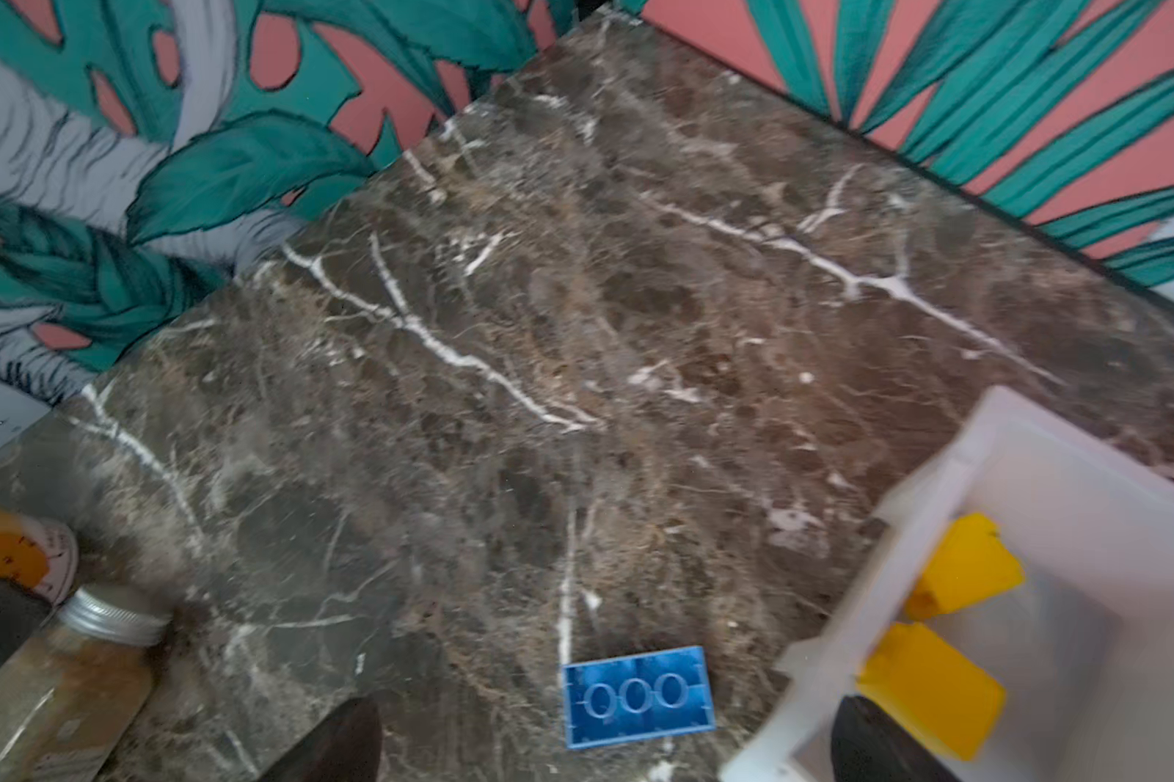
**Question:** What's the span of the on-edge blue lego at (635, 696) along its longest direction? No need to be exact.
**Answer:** I'd put the on-edge blue lego at (635, 696) at 7 centimeters.

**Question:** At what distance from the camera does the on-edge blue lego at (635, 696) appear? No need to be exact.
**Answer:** Its depth is about 22 centimeters.

